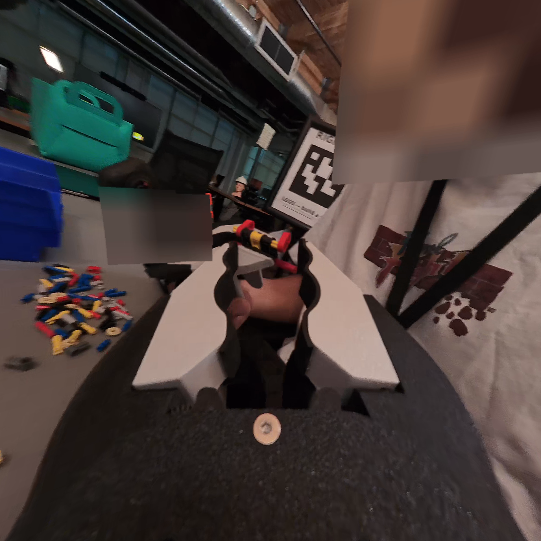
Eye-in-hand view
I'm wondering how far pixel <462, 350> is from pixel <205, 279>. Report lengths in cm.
~23.9 cm
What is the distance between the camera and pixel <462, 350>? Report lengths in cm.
~20.6 cm
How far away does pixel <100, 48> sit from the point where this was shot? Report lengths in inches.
~190.4 in
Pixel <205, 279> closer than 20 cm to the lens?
Yes
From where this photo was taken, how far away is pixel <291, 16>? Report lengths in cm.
~335.1 cm
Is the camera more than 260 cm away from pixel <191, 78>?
Yes
